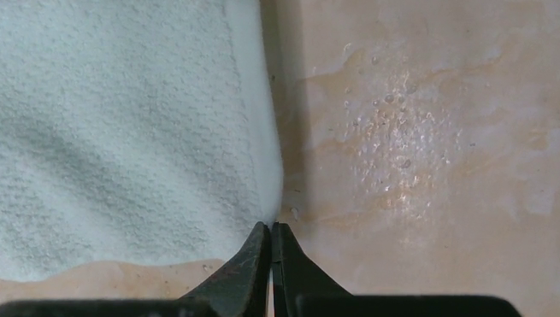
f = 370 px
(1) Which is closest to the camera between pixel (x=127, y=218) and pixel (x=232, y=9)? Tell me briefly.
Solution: Pixel (x=232, y=9), I think.
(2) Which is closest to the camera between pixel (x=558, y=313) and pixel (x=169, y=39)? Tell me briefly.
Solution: Pixel (x=169, y=39), I think.
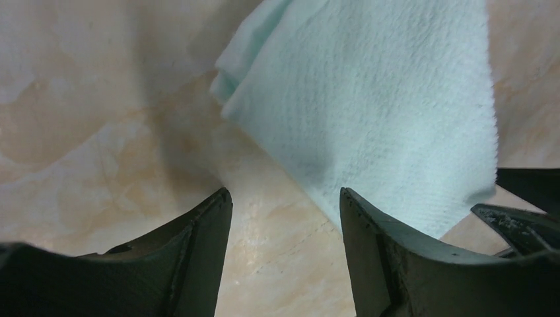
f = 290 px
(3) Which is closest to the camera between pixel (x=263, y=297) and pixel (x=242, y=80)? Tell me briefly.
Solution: Pixel (x=242, y=80), I think.
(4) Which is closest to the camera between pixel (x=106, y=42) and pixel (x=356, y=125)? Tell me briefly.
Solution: Pixel (x=106, y=42), I think.
